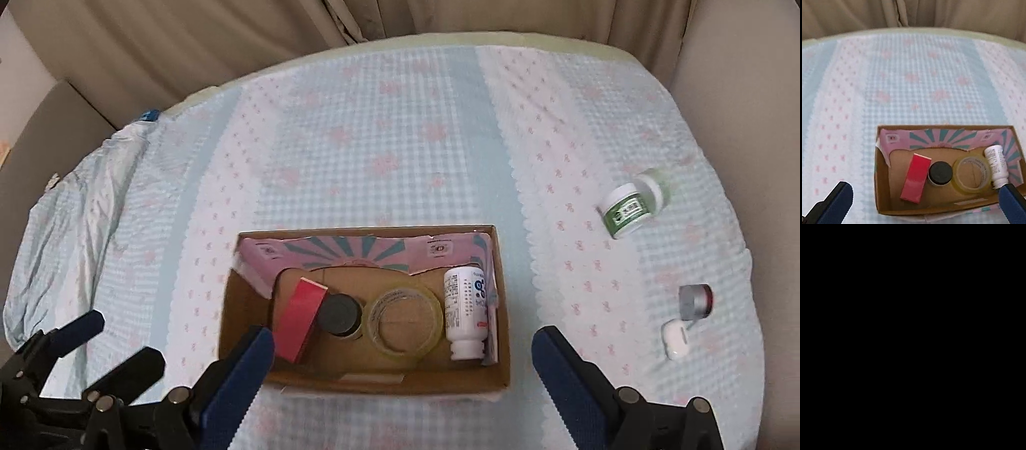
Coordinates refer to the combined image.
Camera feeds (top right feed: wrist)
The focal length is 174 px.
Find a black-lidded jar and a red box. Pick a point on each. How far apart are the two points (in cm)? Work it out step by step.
Black-lidded jar: at (940, 173), depth ~ 36.2 cm
Red box: at (915, 182), depth ~ 35.0 cm
Offset across the image ~ 5.5 cm
Depth offset = 36.2 - 35.0 = 1.2 cm
Distance = sqrt(offset across the image**2 + depth offset**2) = sqrt(5.5**2 + 1.2**2) = 5.6 cm
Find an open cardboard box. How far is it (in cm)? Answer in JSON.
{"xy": [881, 188], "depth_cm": 31.1}
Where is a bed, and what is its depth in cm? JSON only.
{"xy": [926, 81], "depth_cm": 52.8}
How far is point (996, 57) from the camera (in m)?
0.634
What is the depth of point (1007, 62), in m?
0.634
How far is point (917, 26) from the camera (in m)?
0.791
